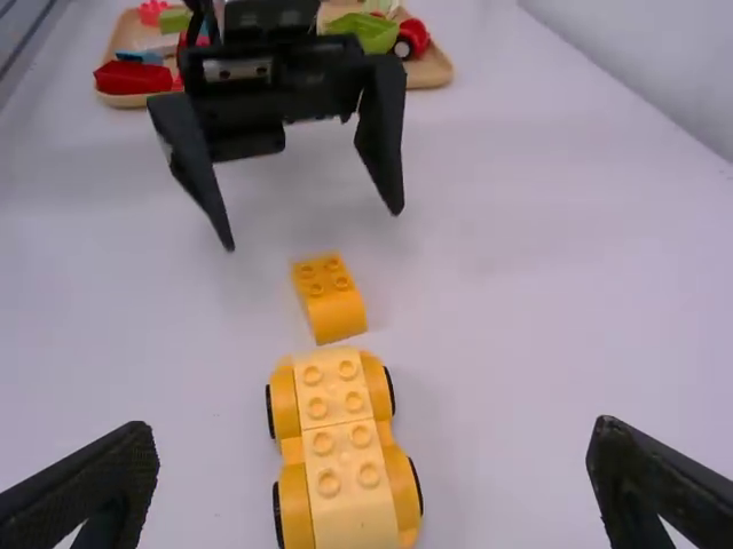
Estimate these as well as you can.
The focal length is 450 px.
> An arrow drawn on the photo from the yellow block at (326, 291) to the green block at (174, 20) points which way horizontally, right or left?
left
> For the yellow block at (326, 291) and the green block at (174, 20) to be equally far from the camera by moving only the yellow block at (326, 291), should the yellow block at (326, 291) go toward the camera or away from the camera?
away from the camera
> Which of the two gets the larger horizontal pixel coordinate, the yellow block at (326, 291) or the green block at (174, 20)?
the yellow block
